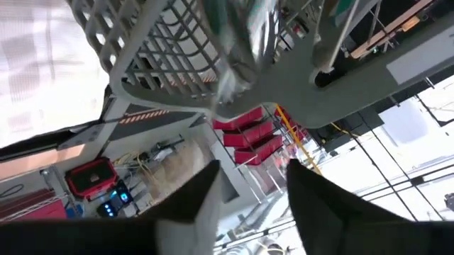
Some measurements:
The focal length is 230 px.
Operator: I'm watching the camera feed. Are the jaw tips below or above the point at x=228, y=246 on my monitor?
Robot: above
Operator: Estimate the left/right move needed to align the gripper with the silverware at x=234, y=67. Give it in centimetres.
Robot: left: 0.7 cm
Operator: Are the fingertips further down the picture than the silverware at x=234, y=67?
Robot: yes
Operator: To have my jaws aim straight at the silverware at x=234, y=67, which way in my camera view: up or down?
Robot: up
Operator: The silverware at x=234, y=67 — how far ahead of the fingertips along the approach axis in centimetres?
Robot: approximately 4.5 cm
